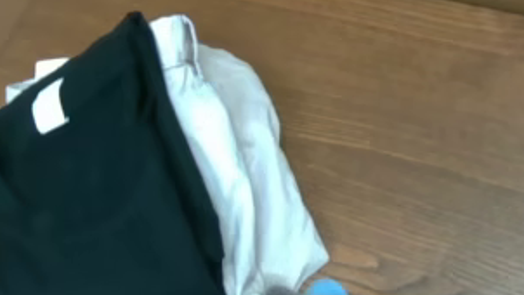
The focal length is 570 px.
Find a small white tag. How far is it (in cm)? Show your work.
Pixel: (49, 115)
Endpoints: (46, 85), (50, 128)
Apparent size = √((50 - 46)² + (128 - 85)²) = 43 px
True size ≈ 3.2 cm
Distance = focal length · true size / apparent size = 570 · 3.2 / 43 = 42.4 cm
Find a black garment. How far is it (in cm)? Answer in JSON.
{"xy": [91, 252], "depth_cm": 37.7}
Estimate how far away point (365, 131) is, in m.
0.49
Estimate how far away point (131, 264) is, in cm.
36.9
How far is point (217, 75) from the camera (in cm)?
47.1
